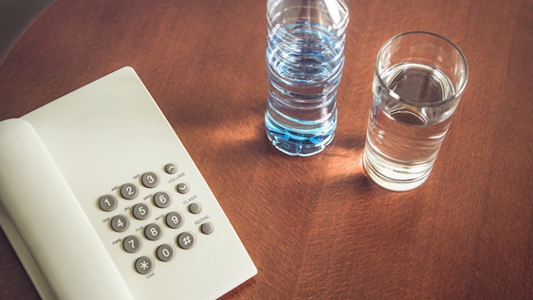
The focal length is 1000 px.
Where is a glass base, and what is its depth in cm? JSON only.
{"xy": [393, 175], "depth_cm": 84.9}
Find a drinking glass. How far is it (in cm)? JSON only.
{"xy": [413, 107], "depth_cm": 77.8}
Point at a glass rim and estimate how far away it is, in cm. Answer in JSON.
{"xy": [419, 103], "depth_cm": 75.4}
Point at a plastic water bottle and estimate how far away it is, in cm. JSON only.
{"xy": [304, 54], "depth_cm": 88.9}
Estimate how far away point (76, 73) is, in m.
0.906
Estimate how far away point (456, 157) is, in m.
0.877
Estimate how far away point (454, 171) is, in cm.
87.0
